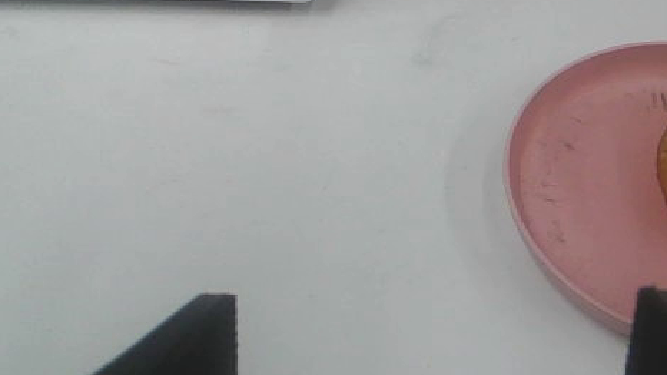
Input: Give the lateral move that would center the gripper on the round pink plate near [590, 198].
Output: right by 9.8 cm
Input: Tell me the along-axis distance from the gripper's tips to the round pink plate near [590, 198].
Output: 27.6 cm
